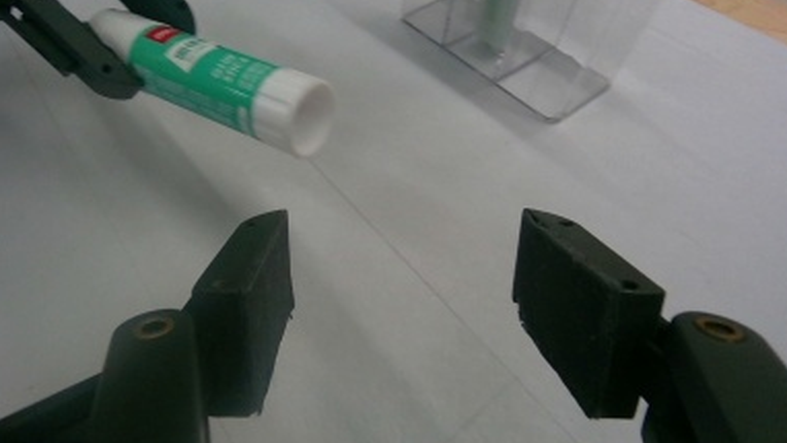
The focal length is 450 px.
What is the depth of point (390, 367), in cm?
16.5
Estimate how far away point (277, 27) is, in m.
0.29
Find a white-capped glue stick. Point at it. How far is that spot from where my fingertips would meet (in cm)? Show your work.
Where the fingertips would meet: pixel (399, 244), depth ≈ 11.2 cm
White-capped glue stick: pixel (262, 99), depth ≈ 13.3 cm
Ahead = object depth - fingertip depth = 13.3 - 11.2 = 2.1 cm
Right of the fingertips ≈ -3.9 cm
Down from the fingertips ≈ -4.2 cm
Total distance = √(ahead² + right² + down²) = √(2.1² + (-3.9)² + (-4.2)²) = 6.1 cm
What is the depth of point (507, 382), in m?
0.16
